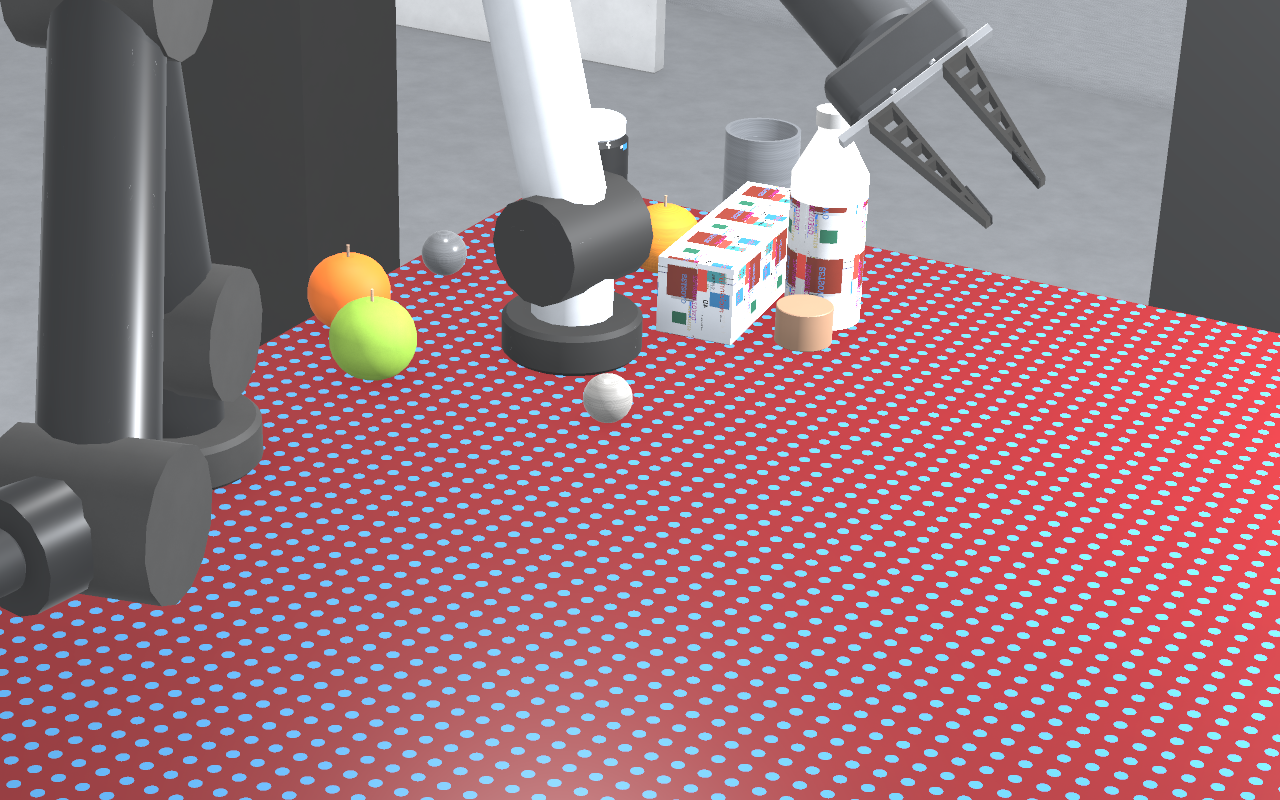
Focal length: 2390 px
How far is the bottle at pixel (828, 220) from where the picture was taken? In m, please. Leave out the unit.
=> 1.99
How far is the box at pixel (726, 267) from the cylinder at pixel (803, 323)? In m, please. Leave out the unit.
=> 0.08
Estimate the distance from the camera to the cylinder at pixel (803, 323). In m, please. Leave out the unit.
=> 1.97
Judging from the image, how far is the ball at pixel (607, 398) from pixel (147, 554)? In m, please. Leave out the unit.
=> 0.52
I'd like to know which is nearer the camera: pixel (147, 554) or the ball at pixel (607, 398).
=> pixel (147, 554)
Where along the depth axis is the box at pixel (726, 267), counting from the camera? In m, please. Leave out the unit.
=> 1.97
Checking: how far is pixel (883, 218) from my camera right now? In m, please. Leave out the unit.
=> 4.16
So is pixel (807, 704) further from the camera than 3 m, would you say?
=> No
